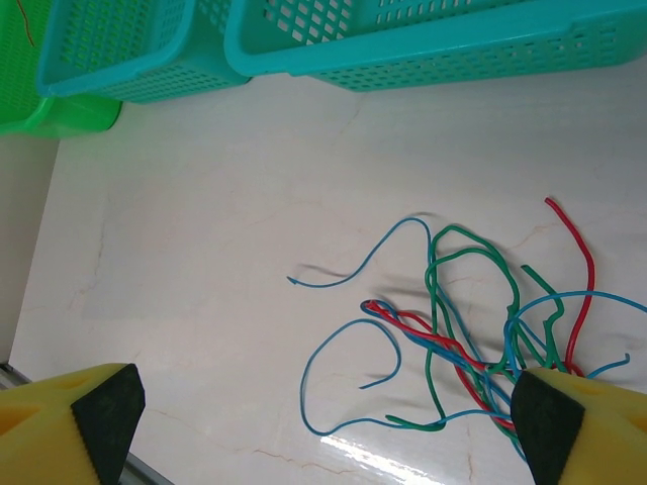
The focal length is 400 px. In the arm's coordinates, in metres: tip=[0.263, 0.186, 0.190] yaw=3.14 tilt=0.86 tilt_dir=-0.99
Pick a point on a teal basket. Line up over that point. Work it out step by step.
Teal basket: at (354, 44)
Going straight down, the gripper lands at: (483, 351)
Offset right in the picture ≈ -0.029 m
Offset up in the picture ≈ 0.154 m
Picture right, in the arm's axes = (cos(yaw), sin(yaw)) = (cos(3.14), sin(3.14)) = (-1.000, 0.002)
Picture up, in the arm's axes = (-sin(yaw), cos(yaw)) = (-0.002, -1.000)
Move = offset right * picture right + offset up * picture up = -0.029 * (-1.000, 0.002) + 0.154 * (-0.002, -1.000) = (0.029, -0.154) m
Target = tip + move = (0.263, 0.186) + (0.029, -0.154) = (0.292, 0.032) m
Length of the move = sqrt(0.029^2 + (-0.154)^2) = 0.157 m
Lined up before moving (within 0.02 m)? 0.157 >= 0.02, so no
